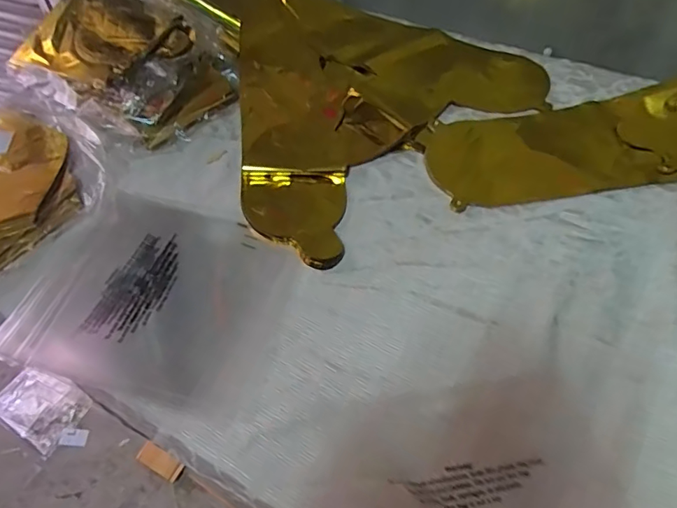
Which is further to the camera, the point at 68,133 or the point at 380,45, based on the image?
the point at 380,45

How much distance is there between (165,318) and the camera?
42.9 cm

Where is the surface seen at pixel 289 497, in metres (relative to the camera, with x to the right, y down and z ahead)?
(-0.034, 0.167, 0.338)

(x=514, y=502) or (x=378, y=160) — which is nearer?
(x=514, y=502)

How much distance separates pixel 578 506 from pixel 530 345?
0.403ft

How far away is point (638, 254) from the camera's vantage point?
0.47m

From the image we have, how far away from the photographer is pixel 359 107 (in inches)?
22.91

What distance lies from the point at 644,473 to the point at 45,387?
1.25 meters

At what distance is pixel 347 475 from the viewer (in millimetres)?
344

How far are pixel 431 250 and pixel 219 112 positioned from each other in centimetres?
29.9

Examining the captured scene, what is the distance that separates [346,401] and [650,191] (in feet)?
1.19

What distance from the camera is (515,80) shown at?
2.112 ft

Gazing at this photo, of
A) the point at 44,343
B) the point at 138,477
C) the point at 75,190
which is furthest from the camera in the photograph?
the point at 138,477

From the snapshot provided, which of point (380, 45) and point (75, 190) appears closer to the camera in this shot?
point (75, 190)

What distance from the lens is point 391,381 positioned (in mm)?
395

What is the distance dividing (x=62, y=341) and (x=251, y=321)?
15.9cm

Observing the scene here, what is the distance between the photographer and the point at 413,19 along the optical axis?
2.284 ft

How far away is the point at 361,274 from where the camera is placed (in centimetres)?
46.4

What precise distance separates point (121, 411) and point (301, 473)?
0.15 meters

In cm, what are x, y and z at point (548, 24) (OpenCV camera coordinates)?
(24.3, -26.8, 61.7)

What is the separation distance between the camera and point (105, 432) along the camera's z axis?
1.11m

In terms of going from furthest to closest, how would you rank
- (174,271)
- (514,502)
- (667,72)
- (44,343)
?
(667,72), (174,271), (44,343), (514,502)

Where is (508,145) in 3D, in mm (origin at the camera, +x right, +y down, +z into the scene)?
(176, -112, 544)
